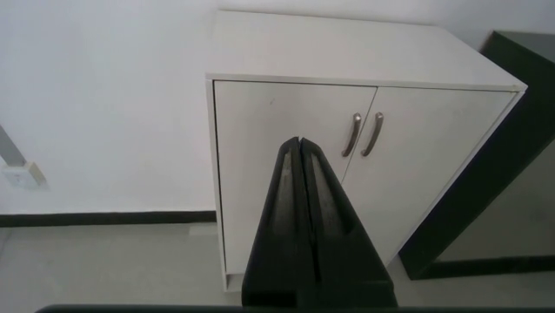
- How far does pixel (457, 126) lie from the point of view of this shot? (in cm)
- 52 cm
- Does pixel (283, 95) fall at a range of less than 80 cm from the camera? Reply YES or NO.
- YES
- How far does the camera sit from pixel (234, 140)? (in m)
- 0.46 m
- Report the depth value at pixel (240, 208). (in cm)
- 60 cm
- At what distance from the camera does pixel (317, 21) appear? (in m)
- 0.61 m
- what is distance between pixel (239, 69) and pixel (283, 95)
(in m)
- 0.07 m
